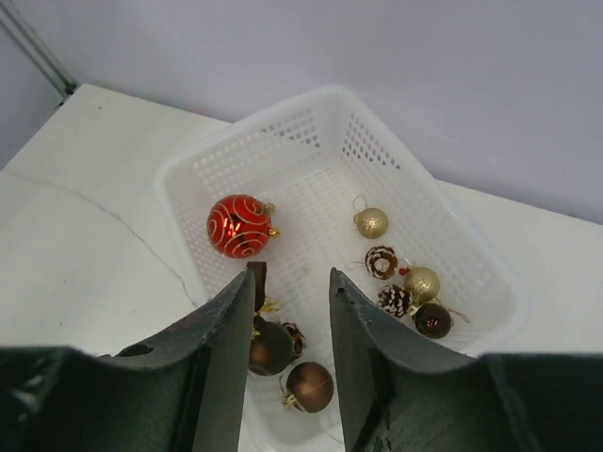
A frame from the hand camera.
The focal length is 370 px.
[request] If the gold ball located at <371, 221> and the brown bauble located at <270, 352> traded places in a tray, with the brown bauble located at <270, 352> moving to where the gold ball located at <371, 221> is, which way in the image would the brown bauble located at <270, 352> move, right or left? Format: JSON
[reply] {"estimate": "right"}
[request] Would the gold ball located at <371, 221> have to move leftward in the image to sit directly above or below the red bauble located at <239, 223>? Format: JSON
[reply] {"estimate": "yes"}
[request] Printing this photo line by line beginning at the top, would the brown bauble located at <270, 352> start printing earlier than the gold ball located at <371, 221>? Format: JSON
[reply] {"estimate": "no"}
